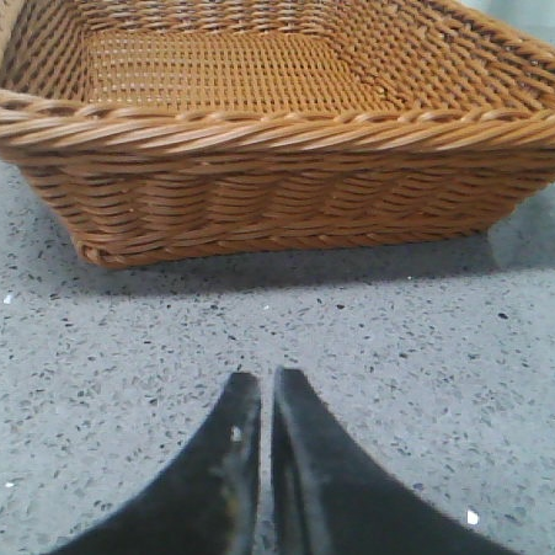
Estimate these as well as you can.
Does the direction the gripper faces take it within 4.2 centimetres of the brown basket at column 181, row 128? Write 1 for yes and 0 for no.
=> 0
